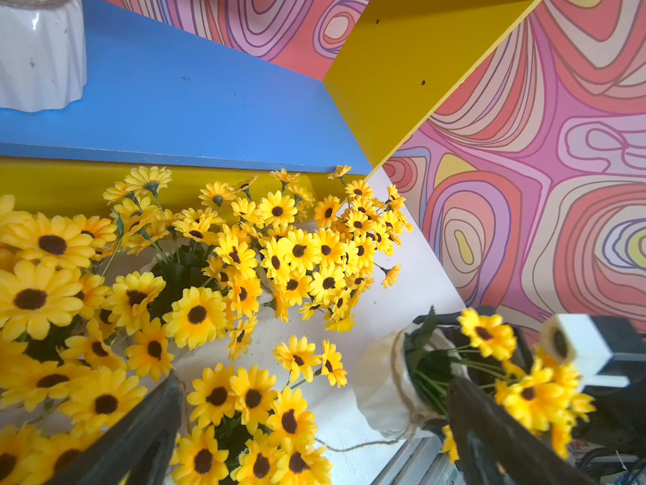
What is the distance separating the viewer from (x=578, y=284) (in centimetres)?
61.3

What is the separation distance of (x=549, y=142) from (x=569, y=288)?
0.308 metres

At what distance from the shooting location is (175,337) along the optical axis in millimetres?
169

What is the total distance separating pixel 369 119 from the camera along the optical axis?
0.450 m

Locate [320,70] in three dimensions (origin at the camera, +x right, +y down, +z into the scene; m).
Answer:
(-0.007, -0.436, 0.726)

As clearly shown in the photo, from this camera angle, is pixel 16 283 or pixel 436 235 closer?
pixel 16 283

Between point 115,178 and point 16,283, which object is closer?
point 16,283

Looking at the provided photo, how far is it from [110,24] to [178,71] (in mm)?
70

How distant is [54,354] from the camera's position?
0.153 m

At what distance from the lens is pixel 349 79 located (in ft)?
1.540

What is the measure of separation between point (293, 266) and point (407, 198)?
70.9cm

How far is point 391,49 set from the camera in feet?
1.348

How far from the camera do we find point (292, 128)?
0.372 metres

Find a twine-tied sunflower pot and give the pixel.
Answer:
[381, 378]

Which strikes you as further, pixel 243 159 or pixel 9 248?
pixel 243 159

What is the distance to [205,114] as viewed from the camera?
284 millimetres

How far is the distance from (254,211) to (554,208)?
68.9cm

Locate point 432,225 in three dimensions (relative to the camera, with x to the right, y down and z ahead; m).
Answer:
(0.325, -0.049, 0.818)
